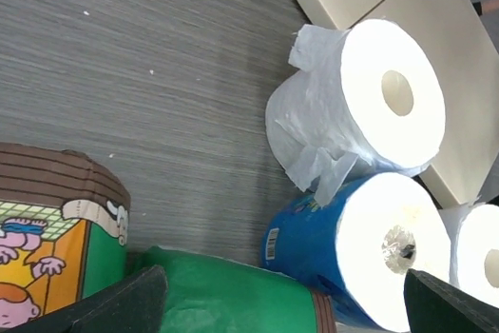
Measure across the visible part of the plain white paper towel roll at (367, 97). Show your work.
Physical size ≈ 14.2 cm
Endpoints: (267, 131), (435, 75)
Size in pixels = √((435 - 267)² + (131 - 75)²) = 177 px
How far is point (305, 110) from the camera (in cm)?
30.3
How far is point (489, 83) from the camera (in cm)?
52.4
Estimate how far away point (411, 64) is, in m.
0.316
